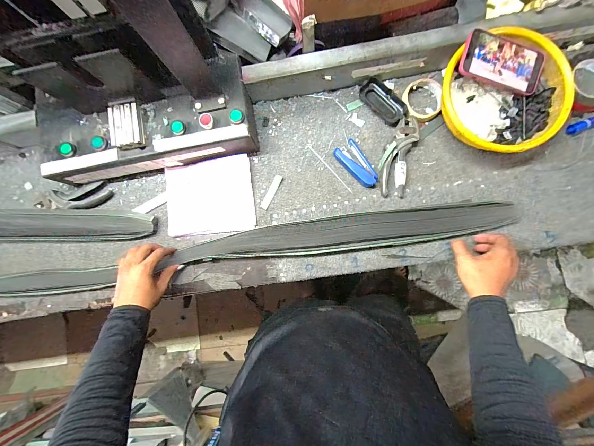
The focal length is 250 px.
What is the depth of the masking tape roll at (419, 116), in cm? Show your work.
Edges: (421, 78), (421, 123)
True span parallel to the image plane ≈ 9.7 cm
Span in pixels = 123 − 78 = 45 px
Distance from the camera = focal length × true span / span in pixels = 250 × 9.7 / 45 = 53.9 cm
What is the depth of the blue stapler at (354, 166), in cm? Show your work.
Edges: (347, 139), (377, 182)
True span parallel to the image plane ≈ 11.3 cm
Span in pixels = √((377 − 347)² + (182 − 139)²) = 52 px
Distance from the camera = focal length × true span / span in pixels = 250 × 11.3 / 52 = 54.3 cm
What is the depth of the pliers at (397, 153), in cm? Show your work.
Edges: (409, 115), (385, 197)
True span parallel to the image plane ≈ 18.6 cm
Span in pixels = √((409 − 385)² + (197 − 115)²) = 85 px
Distance from the camera = focal length × true span / span in pixels = 250 × 18.6 / 85 = 54.7 cm
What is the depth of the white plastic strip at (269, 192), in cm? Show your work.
Edges: (280, 175), (262, 209)
True span parallel to the image plane ≈ 8.7 cm
Span in pixels = √((280 − 262)² + (209 − 175)²) = 38 px
Distance from the camera = focal length × true span / span in pixels = 250 × 8.7 / 38 = 57.2 cm
